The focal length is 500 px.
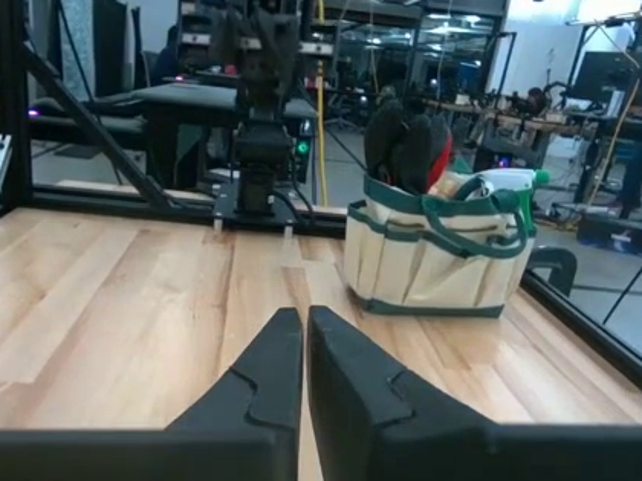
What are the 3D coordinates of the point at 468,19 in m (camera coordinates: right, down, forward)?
(1.492, -2.277, 5.295)

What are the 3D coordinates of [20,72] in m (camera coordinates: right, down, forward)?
(-0.417, -0.235, 0.637)

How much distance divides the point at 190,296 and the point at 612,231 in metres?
4.400

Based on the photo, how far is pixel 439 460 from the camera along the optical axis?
1.89 inches

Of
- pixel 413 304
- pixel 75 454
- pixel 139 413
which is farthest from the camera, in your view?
pixel 413 304

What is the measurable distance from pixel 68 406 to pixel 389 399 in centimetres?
33.9

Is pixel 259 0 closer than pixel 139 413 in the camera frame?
No

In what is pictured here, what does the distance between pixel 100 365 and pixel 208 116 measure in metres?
0.872

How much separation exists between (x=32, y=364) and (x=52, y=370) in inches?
0.72

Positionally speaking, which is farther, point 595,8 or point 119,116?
point 595,8

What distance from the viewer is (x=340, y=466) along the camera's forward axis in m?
0.079

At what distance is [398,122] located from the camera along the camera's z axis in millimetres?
504

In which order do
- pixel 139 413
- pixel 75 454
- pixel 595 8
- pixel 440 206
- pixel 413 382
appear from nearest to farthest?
pixel 75 454
pixel 413 382
pixel 139 413
pixel 440 206
pixel 595 8

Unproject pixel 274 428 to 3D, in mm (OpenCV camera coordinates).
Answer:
(-6, 22, 57)

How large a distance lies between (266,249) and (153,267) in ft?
0.565

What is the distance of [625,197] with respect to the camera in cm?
456.1

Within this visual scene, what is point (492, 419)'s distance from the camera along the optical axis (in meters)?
0.410

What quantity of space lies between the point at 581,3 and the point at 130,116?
5.321m

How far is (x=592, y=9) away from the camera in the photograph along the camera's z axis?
513.9 centimetres

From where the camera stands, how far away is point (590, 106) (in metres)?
4.710

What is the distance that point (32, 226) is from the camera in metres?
0.637

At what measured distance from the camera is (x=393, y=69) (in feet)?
17.820
